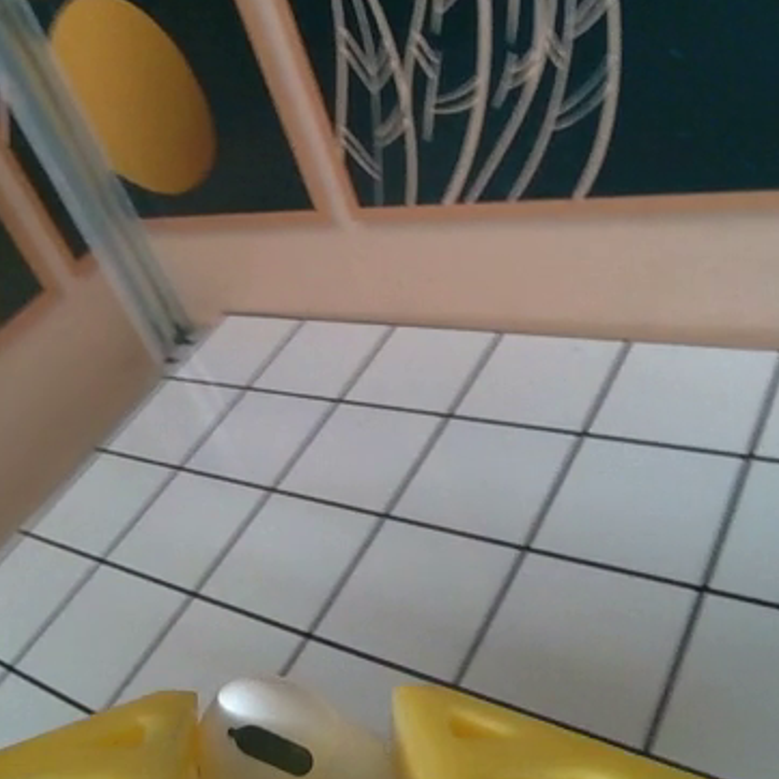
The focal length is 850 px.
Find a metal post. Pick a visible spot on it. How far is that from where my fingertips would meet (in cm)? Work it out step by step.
Where the fingertips would meet: at (298, 733), depth ≈ 9.3 cm
Metal post: at (54, 143), depth ≈ 77.6 cm
Forward = object depth - fingertip depth = 77.6 - 9.3 = 68.3 cm
Right of the fingertips ≈ -20.7 cm
Down from the fingertips ≈ -28.8 cm
Total distance = √(forward² + right² + down²) = √(68.3² + (-20.7)² + (-28.8)²) = 77.0 cm
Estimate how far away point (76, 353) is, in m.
0.83
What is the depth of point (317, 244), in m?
0.73
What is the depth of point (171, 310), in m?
0.90
